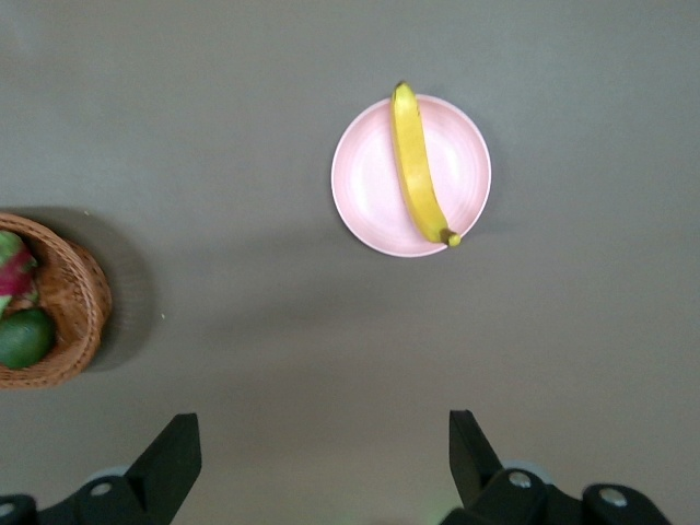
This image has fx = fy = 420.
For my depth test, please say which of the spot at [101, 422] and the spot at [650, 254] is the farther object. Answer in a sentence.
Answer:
Between the spot at [101, 422] and the spot at [650, 254], the object deeper in the scene is the spot at [101, 422].
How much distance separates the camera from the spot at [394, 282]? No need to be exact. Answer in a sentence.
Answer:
Looking through the camera, the spot at [394, 282] is about 23 inches away.
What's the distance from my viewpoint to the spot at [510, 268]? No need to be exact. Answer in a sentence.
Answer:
The distance between the lens and the spot at [510, 268] is 22 inches.
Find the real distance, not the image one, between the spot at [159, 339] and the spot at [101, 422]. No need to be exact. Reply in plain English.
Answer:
Straight-line distance, the spot at [159, 339] to the spot at [101, 422]: 7 inches.
